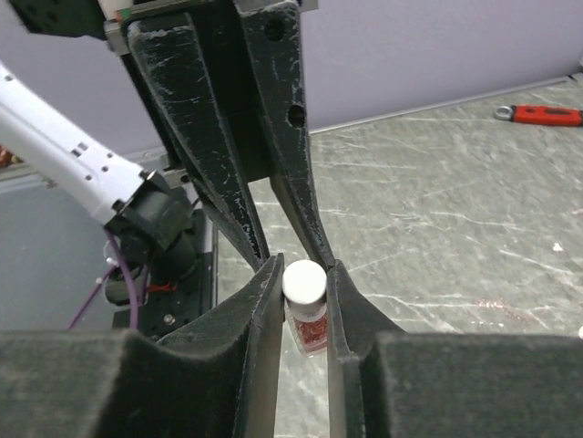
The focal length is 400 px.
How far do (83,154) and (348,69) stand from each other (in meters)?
0.458

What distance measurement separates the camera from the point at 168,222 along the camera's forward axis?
0.454 meters

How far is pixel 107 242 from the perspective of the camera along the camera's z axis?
2.033 ft

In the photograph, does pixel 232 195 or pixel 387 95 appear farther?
pixel 387 95

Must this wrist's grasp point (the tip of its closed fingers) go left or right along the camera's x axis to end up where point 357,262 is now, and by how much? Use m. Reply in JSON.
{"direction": "right", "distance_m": 0.081}

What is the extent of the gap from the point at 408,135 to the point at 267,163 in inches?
20.63

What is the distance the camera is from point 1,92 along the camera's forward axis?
38.7 centimetres

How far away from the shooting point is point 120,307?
53.4cm

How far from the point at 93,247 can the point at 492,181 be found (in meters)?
0.603

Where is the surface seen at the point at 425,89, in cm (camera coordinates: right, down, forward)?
(25.7, -24.6, 73.3)

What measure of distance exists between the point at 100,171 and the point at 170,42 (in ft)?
1.079

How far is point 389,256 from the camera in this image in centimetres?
50.8

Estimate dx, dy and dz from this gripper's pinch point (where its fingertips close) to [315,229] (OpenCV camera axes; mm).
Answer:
(5, -14, 18)

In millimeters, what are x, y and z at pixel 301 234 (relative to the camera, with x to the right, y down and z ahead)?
(5, 7, 175)

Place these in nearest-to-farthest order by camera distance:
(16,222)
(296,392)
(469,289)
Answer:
(296,392) < (469,289) < (16,222)

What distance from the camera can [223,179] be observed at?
0.159 metres

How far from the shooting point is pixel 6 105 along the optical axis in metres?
0.388

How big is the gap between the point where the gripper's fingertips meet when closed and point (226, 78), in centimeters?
8.2

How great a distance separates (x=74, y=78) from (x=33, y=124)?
315mm

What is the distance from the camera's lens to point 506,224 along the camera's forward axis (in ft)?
1.650

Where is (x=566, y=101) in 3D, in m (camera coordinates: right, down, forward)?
(0.472, -0.201, 0.639)

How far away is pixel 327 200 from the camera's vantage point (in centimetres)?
59.4

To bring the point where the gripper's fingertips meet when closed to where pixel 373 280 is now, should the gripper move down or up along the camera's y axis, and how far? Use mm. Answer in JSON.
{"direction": "down", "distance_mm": 59}

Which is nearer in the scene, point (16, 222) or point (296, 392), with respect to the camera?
point (296, 392)

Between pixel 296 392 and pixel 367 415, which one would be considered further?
pixel 296 392

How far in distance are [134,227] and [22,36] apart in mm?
404

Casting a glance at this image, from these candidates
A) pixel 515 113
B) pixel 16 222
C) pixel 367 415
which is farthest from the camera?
pixel 16 222
